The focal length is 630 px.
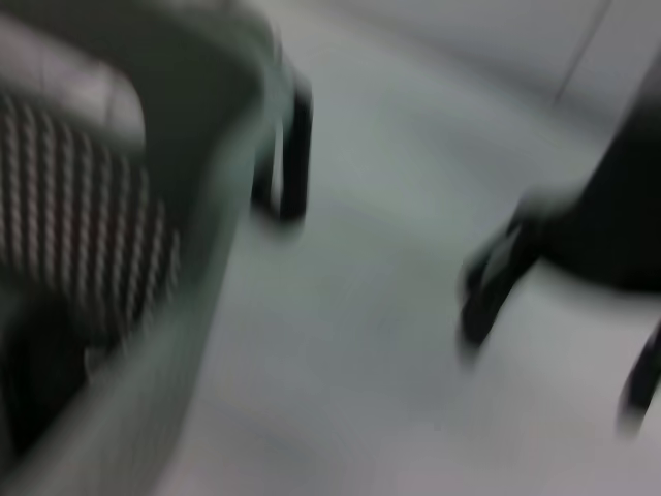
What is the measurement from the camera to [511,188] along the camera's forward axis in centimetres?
63.4

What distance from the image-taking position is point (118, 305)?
33.4cm

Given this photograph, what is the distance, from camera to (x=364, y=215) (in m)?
0.529

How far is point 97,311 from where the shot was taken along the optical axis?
34.3 centimetres

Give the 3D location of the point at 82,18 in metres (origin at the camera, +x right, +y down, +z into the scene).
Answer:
(-0.092, -0.090, 0.243)

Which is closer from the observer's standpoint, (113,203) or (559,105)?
(113,203)

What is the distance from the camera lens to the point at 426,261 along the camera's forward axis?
1.668ft

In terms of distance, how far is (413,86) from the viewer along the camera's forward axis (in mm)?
737

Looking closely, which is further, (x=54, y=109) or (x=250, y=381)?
(x=250, y=381)

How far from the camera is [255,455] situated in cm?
34.5

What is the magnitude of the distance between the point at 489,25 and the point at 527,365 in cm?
42.0

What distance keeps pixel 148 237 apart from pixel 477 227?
0.348 meters

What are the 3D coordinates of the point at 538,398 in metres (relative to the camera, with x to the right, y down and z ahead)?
(0.148, 0.101, 0.436)

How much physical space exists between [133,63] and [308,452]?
8.87 inches

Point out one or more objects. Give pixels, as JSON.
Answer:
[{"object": "blurred bin wall", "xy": [178, 357]}]

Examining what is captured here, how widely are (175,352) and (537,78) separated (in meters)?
0.651

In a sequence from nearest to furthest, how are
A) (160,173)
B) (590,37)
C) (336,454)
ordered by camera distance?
(160,173)
(336,454)
(590,37)

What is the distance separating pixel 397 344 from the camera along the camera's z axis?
434 millimetres
